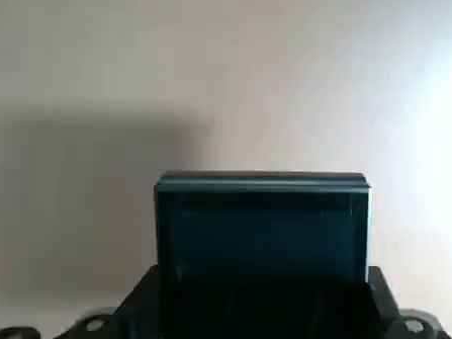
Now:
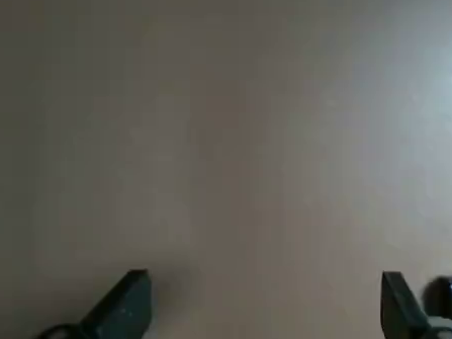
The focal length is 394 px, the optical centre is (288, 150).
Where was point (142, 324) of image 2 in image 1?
on the gripper
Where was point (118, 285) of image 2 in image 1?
on the gripper
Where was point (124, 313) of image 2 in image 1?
on the gripper
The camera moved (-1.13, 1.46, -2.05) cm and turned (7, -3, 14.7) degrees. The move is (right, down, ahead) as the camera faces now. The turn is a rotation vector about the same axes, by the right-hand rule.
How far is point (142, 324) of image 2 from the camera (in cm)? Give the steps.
Same point in image 1: it moves with the camera, so can't triangulate
Estimated depth: about 13.3 cm
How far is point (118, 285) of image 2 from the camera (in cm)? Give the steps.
Same point in image 1: it moves with the camera, so can't triangulate
Estimated depth: about 12.5 cm
